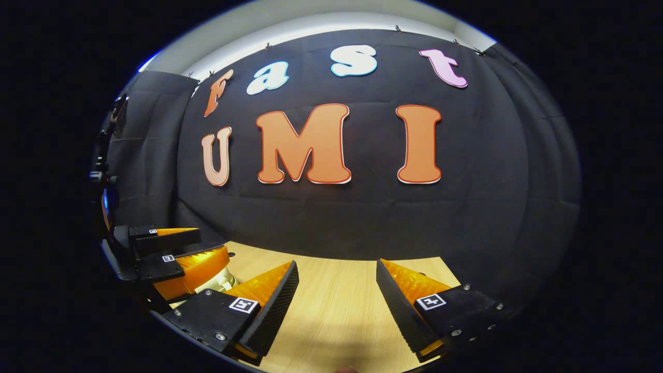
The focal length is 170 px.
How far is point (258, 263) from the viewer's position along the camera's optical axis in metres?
0.572

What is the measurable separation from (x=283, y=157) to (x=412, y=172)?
0.431 meters

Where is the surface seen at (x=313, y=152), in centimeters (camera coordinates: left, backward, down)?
(6.8, -51.6, -14.5)

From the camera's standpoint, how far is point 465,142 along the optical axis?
41.0cm

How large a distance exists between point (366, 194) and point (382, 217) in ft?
0.343

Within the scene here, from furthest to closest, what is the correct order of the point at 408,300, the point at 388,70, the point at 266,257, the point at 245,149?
the point at 266,257, the point at 245,149, the point at 388,70, the point at 408,300

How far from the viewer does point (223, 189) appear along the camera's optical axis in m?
0.635

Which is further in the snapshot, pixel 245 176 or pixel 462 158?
pixel 245 176

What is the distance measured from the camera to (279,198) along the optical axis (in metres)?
0.589

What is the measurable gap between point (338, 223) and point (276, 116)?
0.489m

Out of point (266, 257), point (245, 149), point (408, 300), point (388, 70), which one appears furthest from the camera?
point (266, 257)

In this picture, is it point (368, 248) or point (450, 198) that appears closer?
point (450, 198)

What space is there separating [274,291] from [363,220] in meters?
0.483

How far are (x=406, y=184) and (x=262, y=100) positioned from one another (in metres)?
0.648

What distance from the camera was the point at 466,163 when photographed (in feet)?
1.399

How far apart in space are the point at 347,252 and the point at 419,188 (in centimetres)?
37.5

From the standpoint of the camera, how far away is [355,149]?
0.494 m

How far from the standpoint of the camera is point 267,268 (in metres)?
0.549

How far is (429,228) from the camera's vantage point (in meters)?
0.513

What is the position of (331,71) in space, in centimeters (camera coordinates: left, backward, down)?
(1.3, -45.1, -49.7)

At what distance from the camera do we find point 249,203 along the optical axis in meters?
0.623

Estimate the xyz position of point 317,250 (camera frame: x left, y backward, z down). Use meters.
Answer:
(0.070, -0.628, 0.266)
